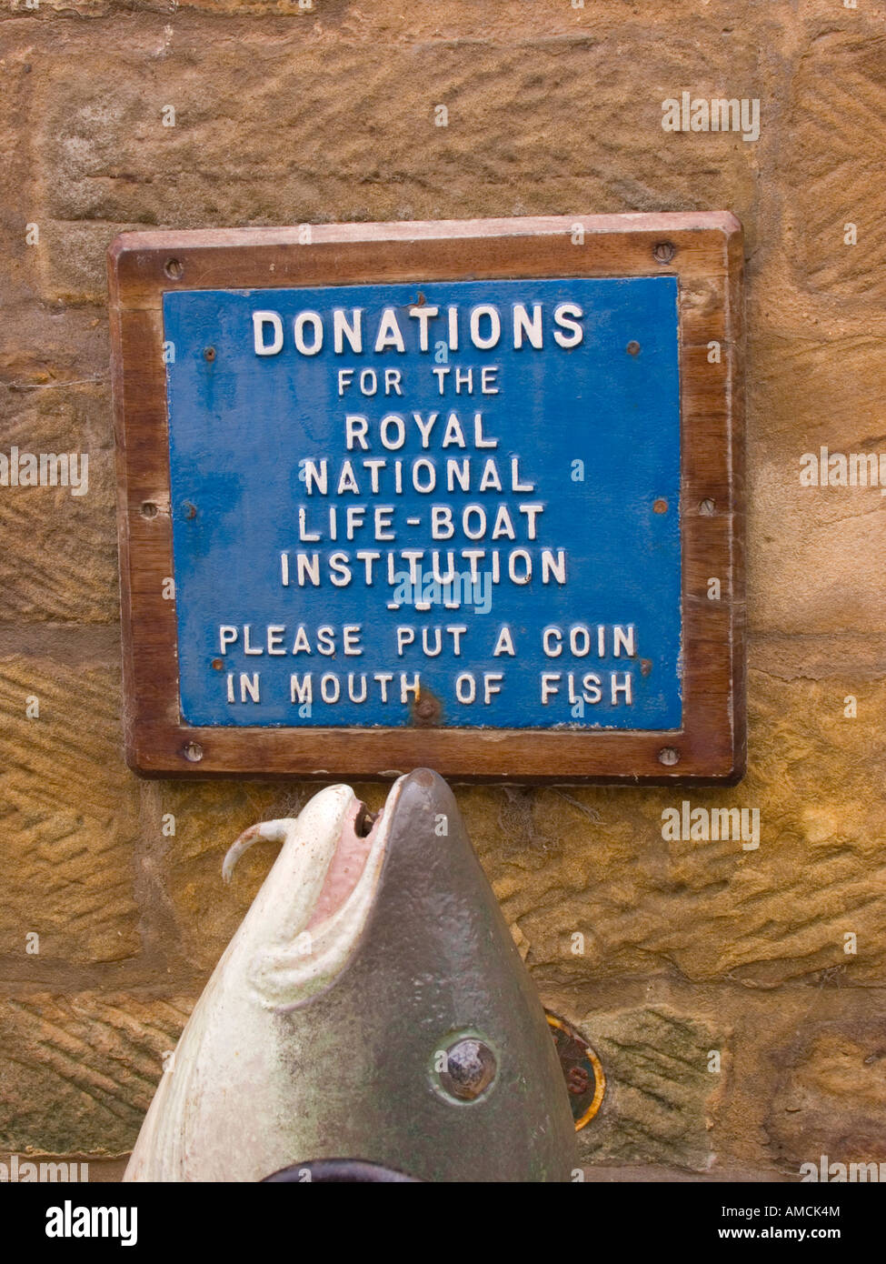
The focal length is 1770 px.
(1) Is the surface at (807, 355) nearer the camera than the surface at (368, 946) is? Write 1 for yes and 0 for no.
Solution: 0
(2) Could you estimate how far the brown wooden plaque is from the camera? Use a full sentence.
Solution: In camera coordinates, the brown wooden plaque has a depth of 1113 mm.
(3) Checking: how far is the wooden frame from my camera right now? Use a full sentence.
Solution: Seen from the camera, the wooden frame lies at a depth of 1099 mm.
